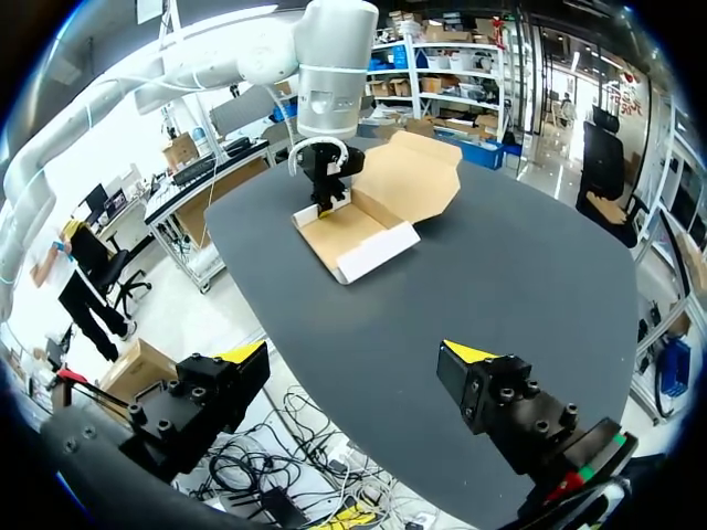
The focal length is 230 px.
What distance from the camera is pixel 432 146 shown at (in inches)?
15.49

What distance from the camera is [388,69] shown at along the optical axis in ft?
7.678

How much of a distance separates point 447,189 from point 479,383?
0.356 metres

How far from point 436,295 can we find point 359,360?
0.142m

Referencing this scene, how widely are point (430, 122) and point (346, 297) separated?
2893 mm

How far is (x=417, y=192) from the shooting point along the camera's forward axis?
0.393m

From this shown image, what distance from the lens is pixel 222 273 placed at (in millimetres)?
1580

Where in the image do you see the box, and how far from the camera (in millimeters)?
(354, 232), 445 millimeters

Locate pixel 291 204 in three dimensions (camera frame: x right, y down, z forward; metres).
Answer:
(-0.167, -0.156, 0.568)

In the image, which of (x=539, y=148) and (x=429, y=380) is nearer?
(x=429, y=380)

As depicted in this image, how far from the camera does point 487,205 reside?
446 mm

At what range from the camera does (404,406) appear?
8.90 inches

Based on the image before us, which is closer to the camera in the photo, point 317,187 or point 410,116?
point 317,187

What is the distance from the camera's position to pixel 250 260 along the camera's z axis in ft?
1.460

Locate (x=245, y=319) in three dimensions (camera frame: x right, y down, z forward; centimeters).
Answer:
(-65.9, 32.1, 125.5)

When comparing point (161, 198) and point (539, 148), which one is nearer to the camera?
point (161, 198)

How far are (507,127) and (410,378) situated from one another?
2887 mm

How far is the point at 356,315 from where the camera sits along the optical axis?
32.1 cm
